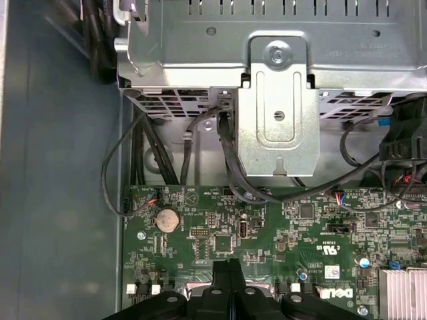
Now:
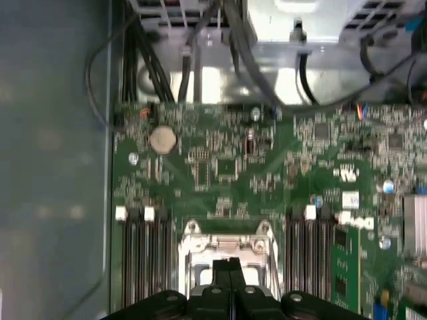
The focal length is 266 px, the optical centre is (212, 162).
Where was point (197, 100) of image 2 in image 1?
[197, 180]
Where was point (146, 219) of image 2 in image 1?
[153, 292]
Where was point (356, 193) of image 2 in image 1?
[337, 265]
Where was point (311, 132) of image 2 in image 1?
[298, 212]
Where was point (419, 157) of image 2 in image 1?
[392, 234]
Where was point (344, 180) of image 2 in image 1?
[326, 253]
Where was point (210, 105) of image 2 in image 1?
[209, 187]
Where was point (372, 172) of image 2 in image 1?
[351, 247]
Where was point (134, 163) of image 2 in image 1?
[142, 239]
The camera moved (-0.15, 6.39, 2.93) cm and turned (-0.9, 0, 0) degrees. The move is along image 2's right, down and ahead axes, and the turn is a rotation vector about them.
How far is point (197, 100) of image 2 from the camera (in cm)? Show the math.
Same point in image 1: (197, 180)
Lens distortion: small
With the camera's turn undone = (197, 180) rotated by (0.9, 0, 0) degrees = (197, 176)
Parallax in y = 176 - 100 = 76 px
Pixels from centre = 176 - 162 = 14 px
Depth = (focal length * move down - pixels from centre * move ahead) / parallax = (266 * 6.39 - 14 * 2.93) / 76 = (1699.74 - 41.02) / 76 = 1658.72 / 76 = 21.8 cm
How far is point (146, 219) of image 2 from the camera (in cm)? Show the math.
Same point in image 1: (153, 292)
Lens distortion: small
With the camera's turn undone = (153, 292) rotated by (0.9, 0, 0) degrees = (153, 287)
Parallax in y = 287 - 219 = 68 px
Pixels from centre = 287 - 162 = 125 px
Depth = (focal length * move down - pixels from centre * move ahead) / parallax = (266 * 6.39 - 125 * 2.93) / 68 = (1699.74 - 366.25) / 68 = 1333.49 / 68 = 19.6 cm
